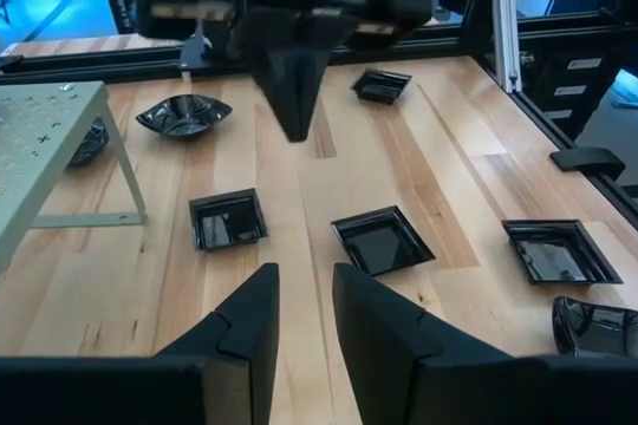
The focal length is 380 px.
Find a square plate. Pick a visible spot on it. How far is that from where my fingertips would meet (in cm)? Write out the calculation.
Where the fingertips would meet: pixel (308, 283), depth ≈ 11.0 cm
Square plate: pixel (227, 214), depth ≈ 35.0 cm
Forward = object depth - fingertip depth = 35.0 - 11.0 = 24.0 cm
Right of the fingertips ≈ -5.2 cm
Down from the fingertips ≈ -2.1 cm
Total distance = √(forward² + right² + down²) = √(24.0² + (-5.2)² + (-2.1)²) = 24.6 cm
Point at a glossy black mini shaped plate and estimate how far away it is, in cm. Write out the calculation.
Pixel: (384, 246)
Opposite edges: (347, 250), (416, 231)
Apparent span = √((416 - 347)² + (250 - 231)²) = 72 px
Real span ≈ 6.0 cm
Distance = focal length × real span / apparent span = 380 × 6.0 / 72 = 31.7 cm
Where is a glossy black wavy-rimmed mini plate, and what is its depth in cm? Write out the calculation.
Pixel: (184, 116)
Opposite edges: (136, 117), (225, 117)
Apparent span = 225 - 136 = 89 px
Real span ≈ 10.5 cm
Distance = focal length × real span / apparent span = 380 × 10.5 / 89 = 44.8 cm
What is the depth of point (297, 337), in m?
0.272
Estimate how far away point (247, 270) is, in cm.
31.4
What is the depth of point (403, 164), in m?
0.395
